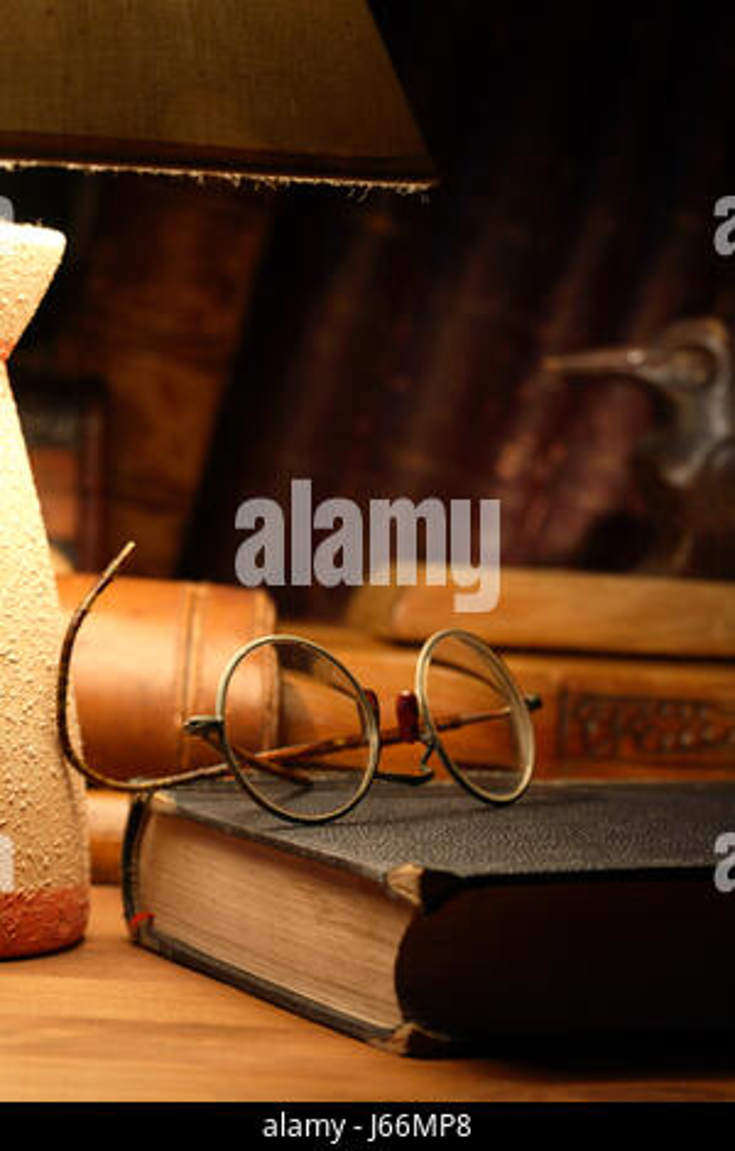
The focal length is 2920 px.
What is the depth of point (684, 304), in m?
1.040
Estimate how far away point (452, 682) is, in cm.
70.6
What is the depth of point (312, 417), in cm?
101.7
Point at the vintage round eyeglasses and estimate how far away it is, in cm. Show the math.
Pixel: (346, 723)
Endpoints: (57, 708), (532, 733)
Size in pixels = sqrt((532 - 57)^2 + (733 - 708)^2) = 476 px
Physical size: about 11.3 cm
Depth = focal length * physical size / size in pixels = 2920 * 11.3 / 476 = 69.3 cm
